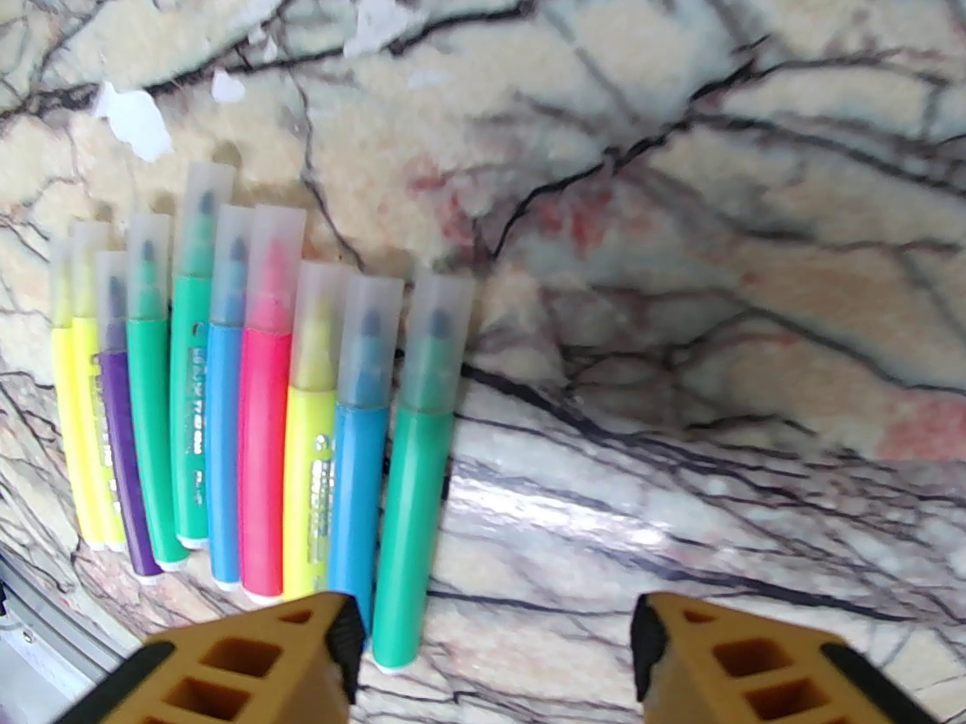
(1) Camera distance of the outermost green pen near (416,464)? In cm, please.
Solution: 15.3 cm.
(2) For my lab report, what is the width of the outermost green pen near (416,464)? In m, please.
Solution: 0.015 m.
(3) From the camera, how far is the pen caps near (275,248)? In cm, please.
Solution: 15.2 cm.
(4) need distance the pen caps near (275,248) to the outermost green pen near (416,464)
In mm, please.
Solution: 70 mm.
